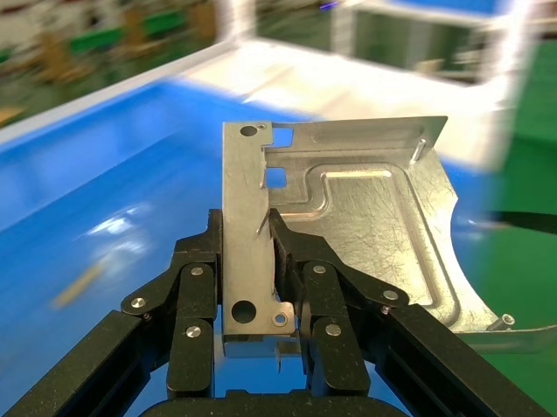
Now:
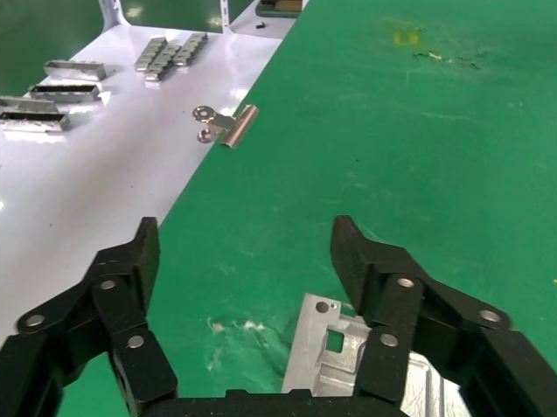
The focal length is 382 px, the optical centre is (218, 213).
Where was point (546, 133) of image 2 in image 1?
out of view
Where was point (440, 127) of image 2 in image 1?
out of view
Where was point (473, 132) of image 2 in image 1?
out of view
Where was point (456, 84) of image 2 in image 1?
out of view
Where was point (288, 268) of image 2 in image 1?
out of view
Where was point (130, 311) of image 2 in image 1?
on the gripper
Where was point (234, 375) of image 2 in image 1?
out of view
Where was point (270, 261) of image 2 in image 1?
out of view
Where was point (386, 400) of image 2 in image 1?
on the gripper
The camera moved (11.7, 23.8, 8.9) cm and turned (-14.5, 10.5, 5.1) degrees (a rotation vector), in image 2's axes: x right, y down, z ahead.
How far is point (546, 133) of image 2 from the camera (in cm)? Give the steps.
Same point in image 1: out of view, so can't triangulate
Depth by eye ≈ 35.7 cm
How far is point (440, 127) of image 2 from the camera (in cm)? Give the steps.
Same point in image 1: out of view, so can't triangulate
Depth by eye ≈ 37.5 cm
